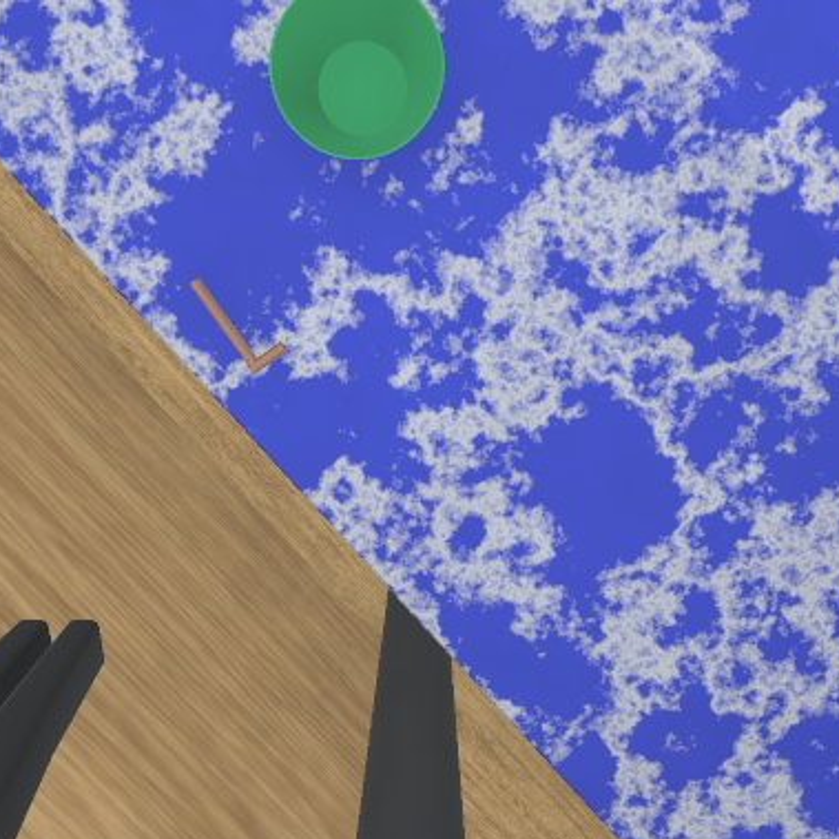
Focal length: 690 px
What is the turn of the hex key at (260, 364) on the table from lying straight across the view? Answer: ~55°
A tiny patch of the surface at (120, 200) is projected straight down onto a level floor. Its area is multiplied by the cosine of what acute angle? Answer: ~0°
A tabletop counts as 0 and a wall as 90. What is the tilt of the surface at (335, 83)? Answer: ~0°
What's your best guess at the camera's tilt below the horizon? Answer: ~81°
